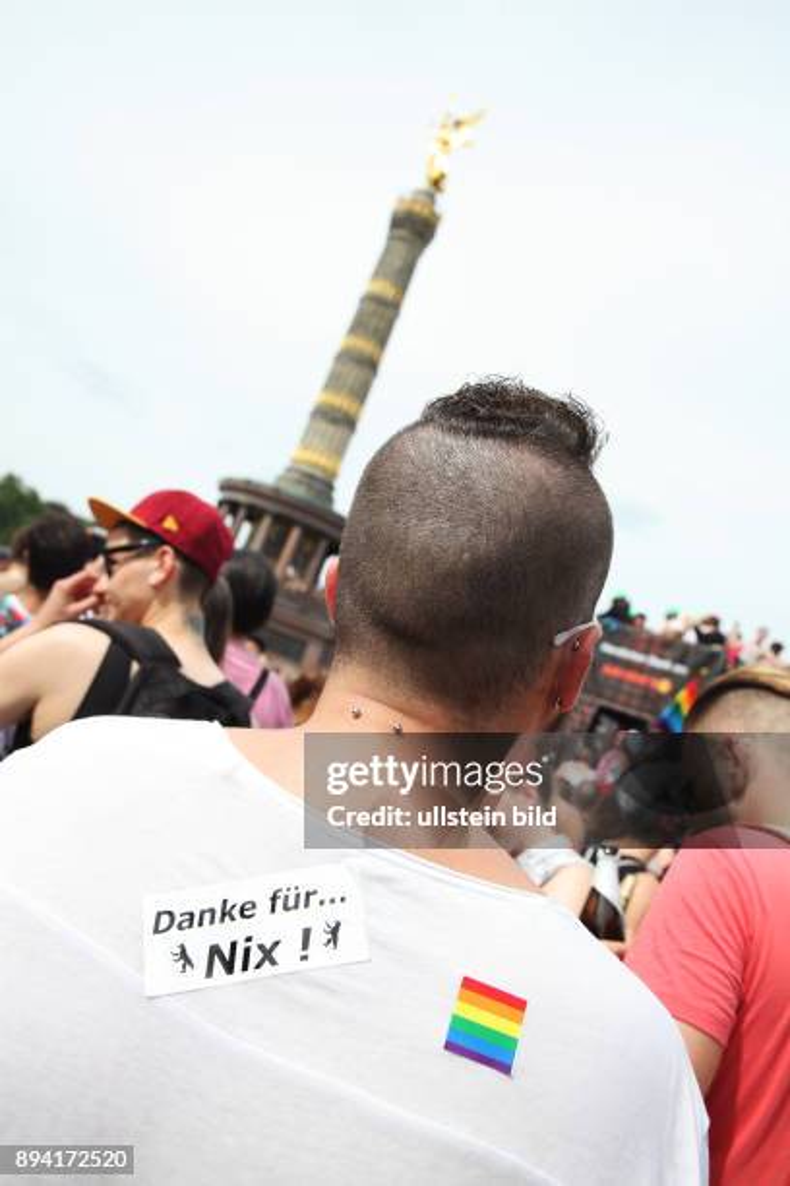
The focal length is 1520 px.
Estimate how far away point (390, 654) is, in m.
1.501
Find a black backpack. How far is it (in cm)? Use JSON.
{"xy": [153, 683], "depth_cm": 243.3}
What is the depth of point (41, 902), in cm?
133.5
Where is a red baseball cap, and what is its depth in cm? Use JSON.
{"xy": [175, 526], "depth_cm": 270.5}
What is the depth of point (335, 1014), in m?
1.345
